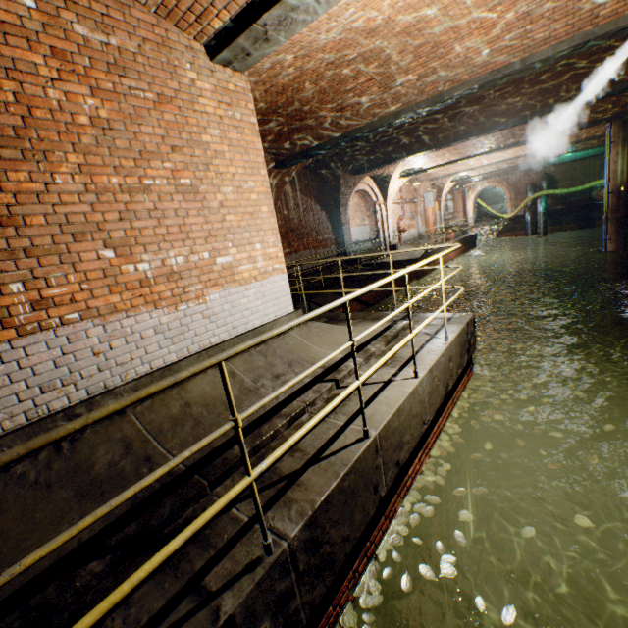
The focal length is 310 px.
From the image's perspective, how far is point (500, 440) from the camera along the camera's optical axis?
33.0ft

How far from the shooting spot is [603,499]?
7223mm

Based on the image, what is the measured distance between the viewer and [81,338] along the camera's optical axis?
3.07 metres

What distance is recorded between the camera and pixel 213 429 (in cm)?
317

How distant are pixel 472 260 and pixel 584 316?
9.89 meters

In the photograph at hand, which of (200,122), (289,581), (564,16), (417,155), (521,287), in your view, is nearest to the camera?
(289,581)

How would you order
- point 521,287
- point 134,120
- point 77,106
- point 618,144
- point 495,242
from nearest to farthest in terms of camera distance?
point 77,106, point 134,120, point 618,144, point 521,287, point 495,242

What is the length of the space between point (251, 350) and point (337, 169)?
11.1 metres

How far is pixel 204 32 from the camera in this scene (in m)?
3.84

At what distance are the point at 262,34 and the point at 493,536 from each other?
921 cm

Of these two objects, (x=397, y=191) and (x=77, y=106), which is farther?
(x=397, y=191)

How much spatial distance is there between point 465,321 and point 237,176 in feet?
14.4

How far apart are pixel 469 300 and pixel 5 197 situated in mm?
25616

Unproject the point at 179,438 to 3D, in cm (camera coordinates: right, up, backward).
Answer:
(-132, -121, -306)

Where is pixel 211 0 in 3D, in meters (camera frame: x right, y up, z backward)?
(-1.12, 3.42, -3.43)

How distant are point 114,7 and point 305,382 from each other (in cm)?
454

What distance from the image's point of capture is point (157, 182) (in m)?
3.61

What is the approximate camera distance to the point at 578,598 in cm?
550

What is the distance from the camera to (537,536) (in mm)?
6418

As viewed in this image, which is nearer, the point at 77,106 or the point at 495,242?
the point at 77,106

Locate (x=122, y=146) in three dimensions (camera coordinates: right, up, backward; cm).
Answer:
(-203, 177, -333)

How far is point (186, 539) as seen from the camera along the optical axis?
4.93 feet

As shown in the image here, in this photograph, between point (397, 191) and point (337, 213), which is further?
point (397, 191)
